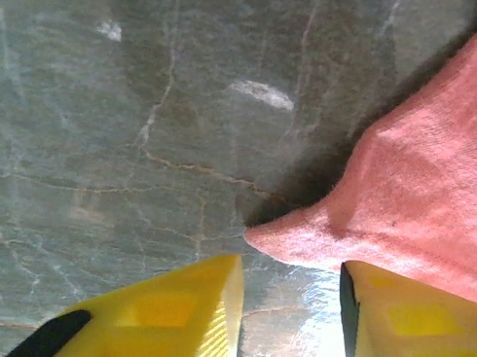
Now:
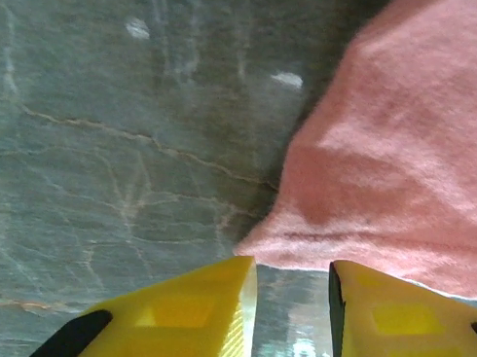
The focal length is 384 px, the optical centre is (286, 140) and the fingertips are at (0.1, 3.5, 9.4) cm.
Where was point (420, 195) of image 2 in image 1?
[445, 205]
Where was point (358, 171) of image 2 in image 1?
[410, 171]
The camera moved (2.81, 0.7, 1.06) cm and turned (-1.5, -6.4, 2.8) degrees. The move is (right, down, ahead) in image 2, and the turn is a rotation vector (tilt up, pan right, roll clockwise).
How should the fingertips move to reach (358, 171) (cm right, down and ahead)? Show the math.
Match in image 1: (410, 171)
Lens distortion: small
With the camera's turn undone = (410, 171) rotated by (1.5, 6.4, -2.8) degrees = (460, 155)
Disparity in x = 460 − 358 = 102 px
Pixels from centre = 460 − 286 = 174 px
Depth = (focal length × move right − pixels from centre × move ahead) ÷ disparity = (384 × 2.81 − 174 × 1.06) ÷ 102 = (1079.04 − 184.44) ÷ 102 = 894.6 ÷ 102 = 8.8 cm
Right of the camera = (x − centre x) × depth ÷ focal length = (358 − 286) × 8.8 ÷ 384 = 1.7 cm
Down from the camera = (y − centre y) × depth ÷ focal length = (171 − 140) × 8.8 ÷ 384 = 0.7 cm
Offset = (right, down, depth) − fingertips = (1.7, 0.7, 8.8) − (0.1, 3.5, 9.4) = (1.6, -2.8, -0.6) cm
Is that point where the fingertips would close? no
